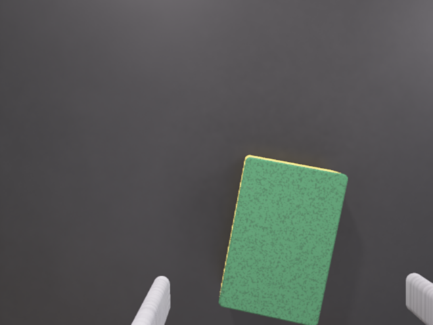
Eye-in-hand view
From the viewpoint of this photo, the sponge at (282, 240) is 221 millimetres away.
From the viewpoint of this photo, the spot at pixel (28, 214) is 268 millimetres away.
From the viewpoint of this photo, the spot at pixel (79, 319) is 269 millimetres away.
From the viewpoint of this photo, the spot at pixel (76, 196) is 264 millimetres away.
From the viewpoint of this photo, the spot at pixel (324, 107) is 246 millimetres away.
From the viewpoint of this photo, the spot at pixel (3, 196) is 269 millimetres away.
